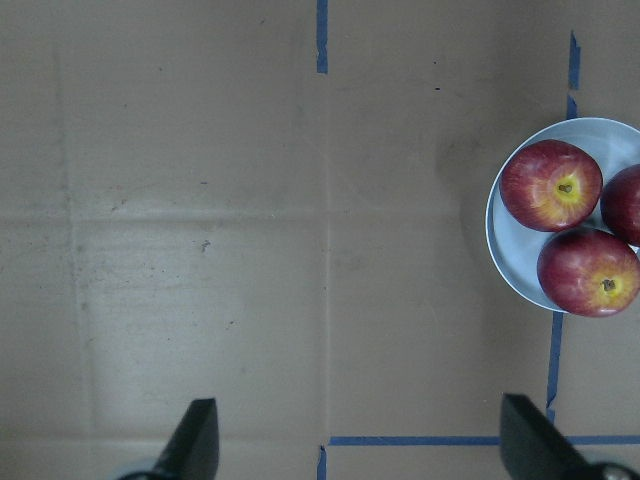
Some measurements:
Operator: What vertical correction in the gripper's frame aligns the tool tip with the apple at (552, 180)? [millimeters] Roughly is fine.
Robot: 87 up
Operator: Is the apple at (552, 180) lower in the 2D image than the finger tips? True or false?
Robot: False.
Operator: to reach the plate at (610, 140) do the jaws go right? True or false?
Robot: True.
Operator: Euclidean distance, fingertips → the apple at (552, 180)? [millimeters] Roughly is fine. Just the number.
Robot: 298
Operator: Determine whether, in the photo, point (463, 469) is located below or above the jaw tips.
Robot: Below.
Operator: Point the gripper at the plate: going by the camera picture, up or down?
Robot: up
